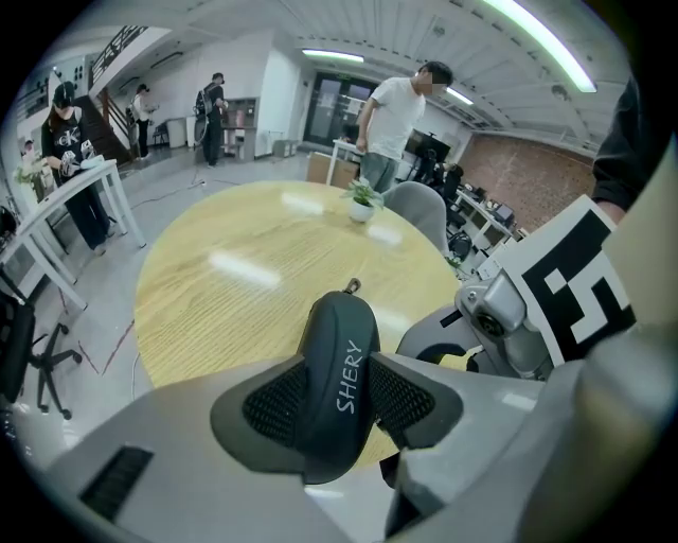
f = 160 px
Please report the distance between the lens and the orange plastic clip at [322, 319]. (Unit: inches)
This image doesn't seem to have an orange plastic clip in it.
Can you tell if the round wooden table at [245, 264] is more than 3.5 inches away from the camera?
Yes
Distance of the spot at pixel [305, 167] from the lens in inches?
Approximately 128.1 inches
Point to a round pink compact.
This image doesn't seem to have a round pink compact in it.
